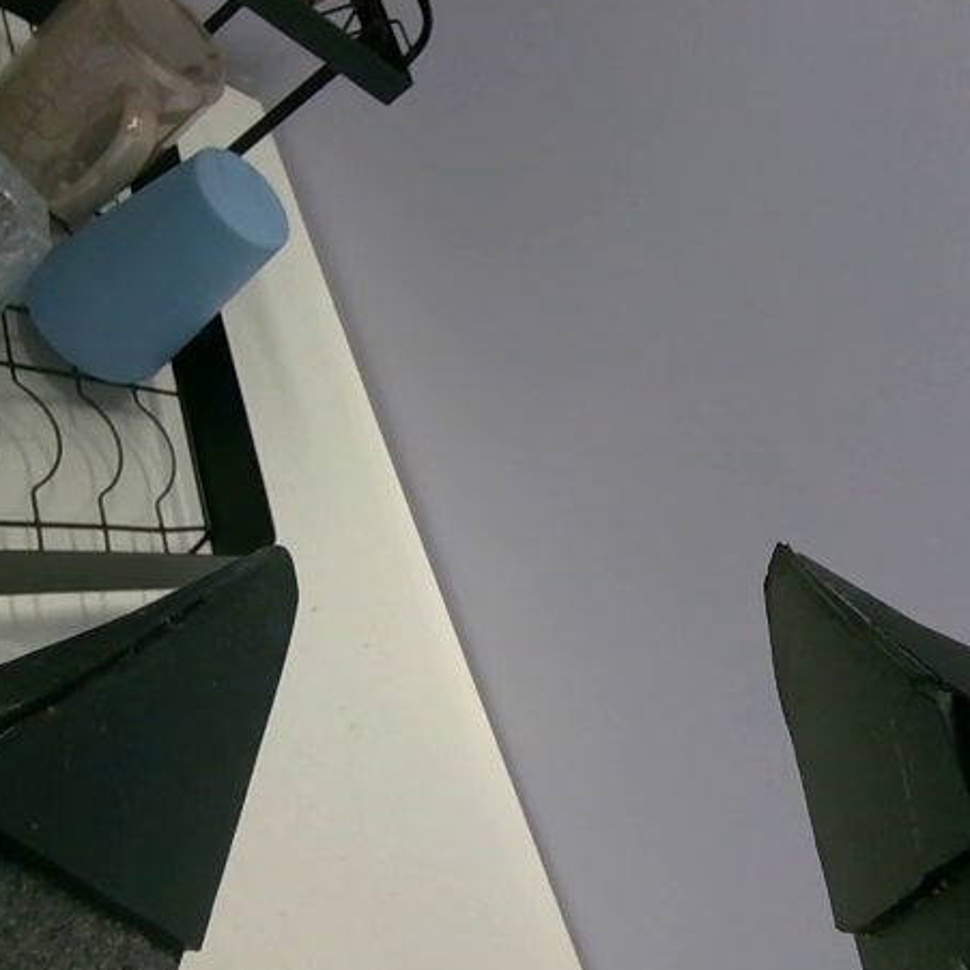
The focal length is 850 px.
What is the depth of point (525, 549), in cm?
67.8
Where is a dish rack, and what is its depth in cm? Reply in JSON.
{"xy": [20, 478], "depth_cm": 42.0}
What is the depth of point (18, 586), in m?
0.372
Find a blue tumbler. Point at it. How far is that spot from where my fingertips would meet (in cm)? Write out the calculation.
Where the fingertips would meet: pixel (526, 570), depth ≈ 14.9 cm
Blue tumbler: pixel (136, 284), depth ≈ 43.7 cm
Ahead = object depth − fingertip depth = 43.7 − 14.9 = 28.8 cm
Right of the fingertips ≈ -21.3 cm
Down from the fingertips ≈ -11.2 cm
Distance = √(ahead² + right² + down²) = √(28.8² + (-21.3)² + (-11.2)²) = 37.5 cm
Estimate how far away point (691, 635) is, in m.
0.616
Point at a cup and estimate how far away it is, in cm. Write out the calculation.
Position in the image: (121, 69)
Opposite edges: (41, 28), (161, 152)
Apparent span = √((161 − 41)² + (152 − 28)²) = 173 px
Physical span ≈ 8.8 cm
Distance from the camera = focal length × physical span ÷ apparent span = 850 × 8.8 ÷ 173 = 43.2 cm
